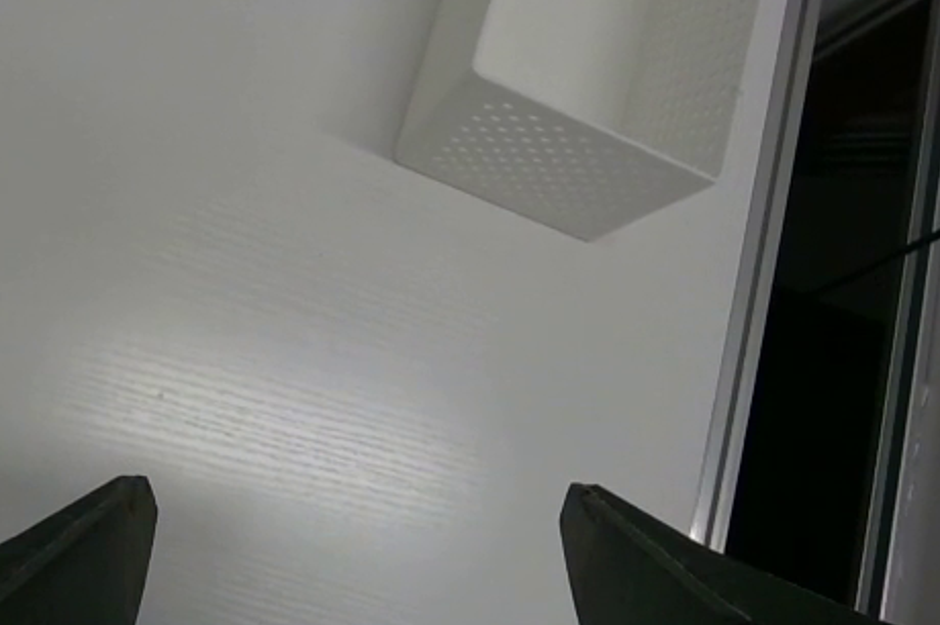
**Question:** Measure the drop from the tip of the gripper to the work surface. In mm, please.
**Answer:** 231 mm

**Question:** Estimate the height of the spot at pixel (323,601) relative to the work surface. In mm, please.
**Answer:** 0 mm

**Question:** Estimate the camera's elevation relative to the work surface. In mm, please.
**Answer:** 376 mm

